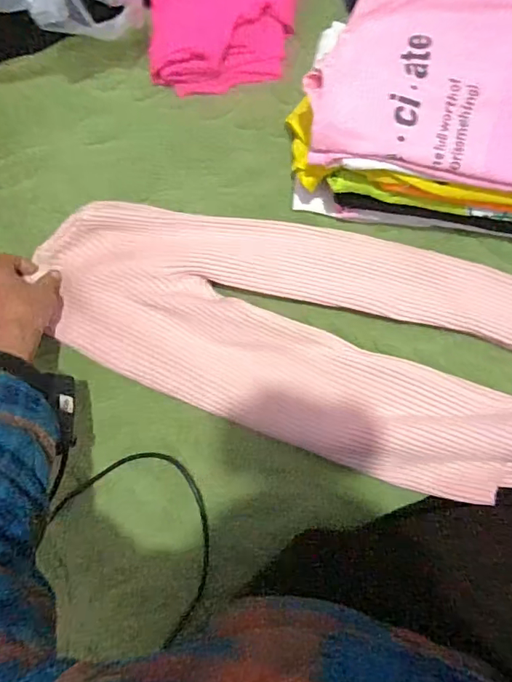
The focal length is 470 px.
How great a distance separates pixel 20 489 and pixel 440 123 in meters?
0.416

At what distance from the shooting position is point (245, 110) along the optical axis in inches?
20.75

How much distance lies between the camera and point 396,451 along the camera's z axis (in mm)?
417

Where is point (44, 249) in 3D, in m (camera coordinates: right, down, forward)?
(-0.225, -0.099, 0.545)

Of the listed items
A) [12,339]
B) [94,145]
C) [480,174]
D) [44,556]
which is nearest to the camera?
[480,174]

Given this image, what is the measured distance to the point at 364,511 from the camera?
1.486ft

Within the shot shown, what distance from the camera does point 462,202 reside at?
40.1 centimetres

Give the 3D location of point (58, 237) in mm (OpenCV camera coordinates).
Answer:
(-206, -110, 533)

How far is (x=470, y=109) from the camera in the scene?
1.218 feet

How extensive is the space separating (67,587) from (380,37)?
0.600m

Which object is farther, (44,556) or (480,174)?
(44,556)

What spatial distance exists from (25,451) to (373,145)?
0.353 m

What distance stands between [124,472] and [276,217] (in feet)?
1.016

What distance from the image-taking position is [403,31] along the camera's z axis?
396mm

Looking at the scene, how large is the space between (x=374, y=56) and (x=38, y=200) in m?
0.394

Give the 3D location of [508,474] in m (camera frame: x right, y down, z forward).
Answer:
(0.221, 0.116, 0.387)

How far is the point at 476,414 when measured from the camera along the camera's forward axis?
40.9 centimetres

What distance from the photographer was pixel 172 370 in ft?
1.570

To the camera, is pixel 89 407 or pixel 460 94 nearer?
pixel 460 94

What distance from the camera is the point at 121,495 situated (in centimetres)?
50.1

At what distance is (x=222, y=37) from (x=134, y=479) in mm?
474

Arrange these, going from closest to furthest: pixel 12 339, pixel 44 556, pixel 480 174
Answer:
pixel 480 174
pixel 12 339
pixel 44 556

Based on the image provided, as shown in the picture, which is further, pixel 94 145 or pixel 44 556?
pixel 94 145
